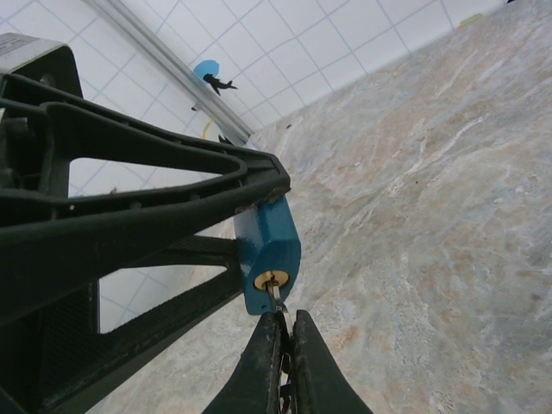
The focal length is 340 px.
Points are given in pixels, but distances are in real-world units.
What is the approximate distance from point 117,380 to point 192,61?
0.732 m

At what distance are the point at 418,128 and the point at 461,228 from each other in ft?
0.512

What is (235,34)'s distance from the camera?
630 mm

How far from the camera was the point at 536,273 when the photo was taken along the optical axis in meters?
0.215

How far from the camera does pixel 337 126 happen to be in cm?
52.2

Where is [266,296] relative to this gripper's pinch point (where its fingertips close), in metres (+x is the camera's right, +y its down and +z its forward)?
(-0.006, -0.007, 0.010)

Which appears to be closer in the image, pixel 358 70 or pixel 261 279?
pixel 261 279

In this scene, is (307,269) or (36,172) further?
(307,269)

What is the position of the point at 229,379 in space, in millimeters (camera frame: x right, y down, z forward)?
(-9, 31, 61)

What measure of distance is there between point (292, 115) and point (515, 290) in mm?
535

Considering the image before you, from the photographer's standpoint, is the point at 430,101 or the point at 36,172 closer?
the point at 36,172

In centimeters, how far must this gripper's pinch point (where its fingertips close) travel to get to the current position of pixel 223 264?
4.3

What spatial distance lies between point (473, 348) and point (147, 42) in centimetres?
74.2

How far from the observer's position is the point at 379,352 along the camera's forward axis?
0.256 metres

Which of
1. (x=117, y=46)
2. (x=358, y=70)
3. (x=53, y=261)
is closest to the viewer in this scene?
(x=53, y=261)

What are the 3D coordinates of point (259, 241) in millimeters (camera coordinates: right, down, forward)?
(-5, 9, 92)

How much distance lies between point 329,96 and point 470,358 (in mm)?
501

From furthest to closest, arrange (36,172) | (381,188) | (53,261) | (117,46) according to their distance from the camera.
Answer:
1. (117,46)
2. (381,188)
3. (36,172)
4. (53,261)

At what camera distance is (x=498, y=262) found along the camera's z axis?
23.5 cm

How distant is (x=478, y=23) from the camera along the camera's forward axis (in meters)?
0.429

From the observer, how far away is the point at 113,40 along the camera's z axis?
657mm

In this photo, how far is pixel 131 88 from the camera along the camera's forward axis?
669 mm

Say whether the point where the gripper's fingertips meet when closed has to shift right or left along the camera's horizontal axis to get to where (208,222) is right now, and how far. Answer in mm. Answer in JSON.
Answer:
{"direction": "left", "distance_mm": 20}

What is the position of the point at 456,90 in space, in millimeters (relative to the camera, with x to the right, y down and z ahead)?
(200, -132, 378)

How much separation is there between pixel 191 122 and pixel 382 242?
1.867ft

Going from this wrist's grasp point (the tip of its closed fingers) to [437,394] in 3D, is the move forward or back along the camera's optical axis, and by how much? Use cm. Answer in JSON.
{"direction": "forward", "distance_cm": 11.8}

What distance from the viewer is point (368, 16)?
52.1 cm
